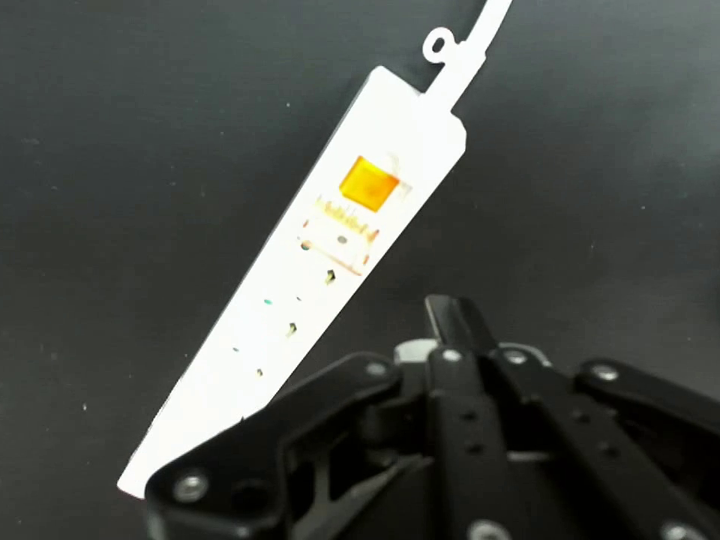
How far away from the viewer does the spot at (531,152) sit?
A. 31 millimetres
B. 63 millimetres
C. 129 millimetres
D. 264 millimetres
D.

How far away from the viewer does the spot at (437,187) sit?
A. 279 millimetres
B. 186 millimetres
A.

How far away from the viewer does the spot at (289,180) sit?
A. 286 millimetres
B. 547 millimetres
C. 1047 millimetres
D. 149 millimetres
A.

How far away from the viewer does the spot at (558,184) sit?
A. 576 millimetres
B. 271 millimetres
B.

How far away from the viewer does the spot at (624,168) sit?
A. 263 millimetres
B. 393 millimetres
A.

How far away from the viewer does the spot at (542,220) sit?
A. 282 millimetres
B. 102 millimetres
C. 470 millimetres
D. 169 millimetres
A.

